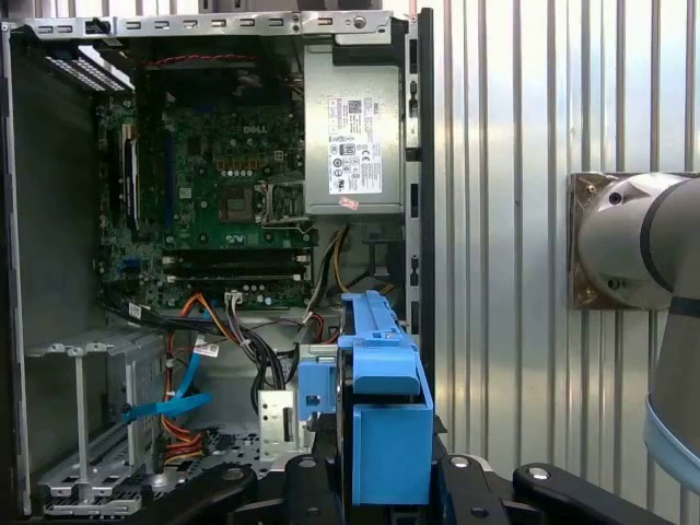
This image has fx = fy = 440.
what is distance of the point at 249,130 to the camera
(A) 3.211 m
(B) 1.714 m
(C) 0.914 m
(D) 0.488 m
D
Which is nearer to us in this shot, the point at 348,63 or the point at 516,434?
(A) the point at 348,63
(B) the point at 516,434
A
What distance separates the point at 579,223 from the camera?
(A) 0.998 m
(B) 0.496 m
B
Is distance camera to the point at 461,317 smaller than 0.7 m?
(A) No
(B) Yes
B
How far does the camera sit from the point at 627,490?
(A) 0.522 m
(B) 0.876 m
A
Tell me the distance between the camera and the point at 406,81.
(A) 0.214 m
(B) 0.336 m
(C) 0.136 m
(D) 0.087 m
B
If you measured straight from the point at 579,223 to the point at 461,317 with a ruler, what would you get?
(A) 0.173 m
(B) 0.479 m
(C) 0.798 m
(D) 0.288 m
A
